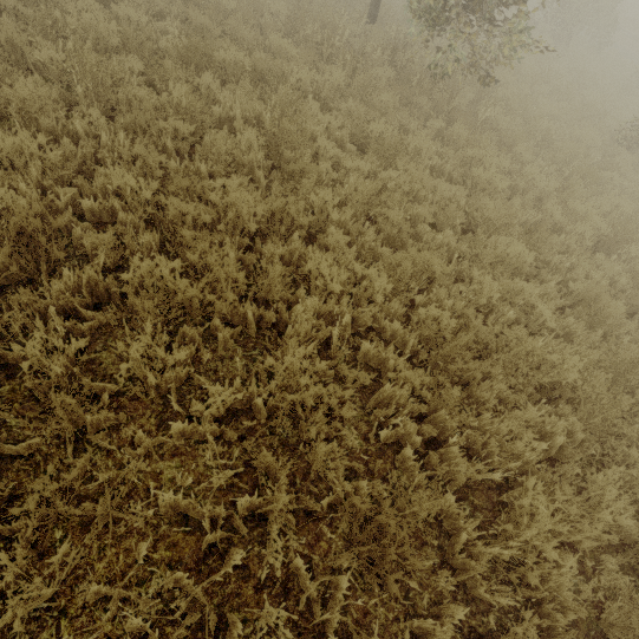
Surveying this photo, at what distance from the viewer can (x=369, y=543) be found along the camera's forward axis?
280cm

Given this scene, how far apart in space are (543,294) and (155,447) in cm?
549

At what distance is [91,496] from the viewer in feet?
8.76

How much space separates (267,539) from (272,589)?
329mm

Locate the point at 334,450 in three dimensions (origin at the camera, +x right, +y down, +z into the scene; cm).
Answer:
(14, 116, 324)

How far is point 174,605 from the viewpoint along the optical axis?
2.31 meters

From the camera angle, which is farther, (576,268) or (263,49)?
(263,49)

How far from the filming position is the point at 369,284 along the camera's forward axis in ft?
14.3

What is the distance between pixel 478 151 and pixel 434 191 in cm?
169

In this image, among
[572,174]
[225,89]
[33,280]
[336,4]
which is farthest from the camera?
[336,4]

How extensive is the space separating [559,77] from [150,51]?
1433 cm

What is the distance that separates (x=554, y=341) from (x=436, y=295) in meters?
1.76

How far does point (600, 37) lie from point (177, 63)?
25.9 meters

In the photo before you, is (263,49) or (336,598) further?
(263,49)

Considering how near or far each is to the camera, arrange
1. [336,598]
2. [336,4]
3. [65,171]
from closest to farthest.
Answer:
[336,598] < [65,171] < [336,4]

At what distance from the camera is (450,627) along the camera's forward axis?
2.48 meters

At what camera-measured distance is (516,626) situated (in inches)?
107

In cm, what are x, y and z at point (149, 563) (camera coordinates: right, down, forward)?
(-115, 167, 251)

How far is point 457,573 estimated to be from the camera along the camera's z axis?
2940 millimetres

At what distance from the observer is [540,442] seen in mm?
3733

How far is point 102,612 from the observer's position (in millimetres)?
2300

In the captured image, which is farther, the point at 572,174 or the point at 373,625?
the point at 572,174

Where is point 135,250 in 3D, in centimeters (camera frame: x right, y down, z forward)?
(-182, -67, 389)
